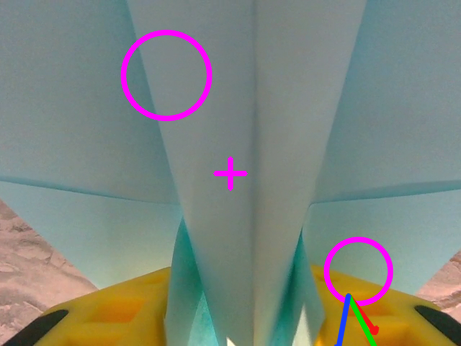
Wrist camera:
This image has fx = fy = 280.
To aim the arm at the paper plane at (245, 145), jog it 0cm right and 5cm up.
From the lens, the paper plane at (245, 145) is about 8cm away.
